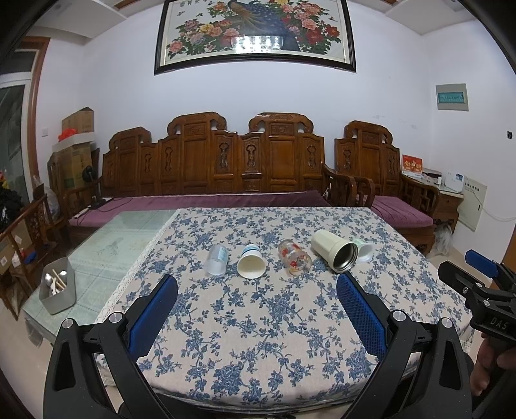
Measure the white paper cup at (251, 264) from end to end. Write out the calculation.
Real size ≈ 8.4 cm
Edges: (246, 278), (258, 248)
Size in pixels = sqrt((258 - 246)^2 + (278 - 248)^2) = 32 px
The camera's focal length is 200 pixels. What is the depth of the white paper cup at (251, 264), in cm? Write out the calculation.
Depth = focal length * real size / size in pixels = 200 * 8.4 / 32 = 52.5 cm
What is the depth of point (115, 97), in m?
1.33
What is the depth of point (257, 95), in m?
1.40
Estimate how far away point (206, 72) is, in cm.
130.8
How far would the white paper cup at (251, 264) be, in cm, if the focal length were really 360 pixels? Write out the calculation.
Depth = focal length * real size / size in pixels = 360 * 8.4 / 32 = 94.5 cm
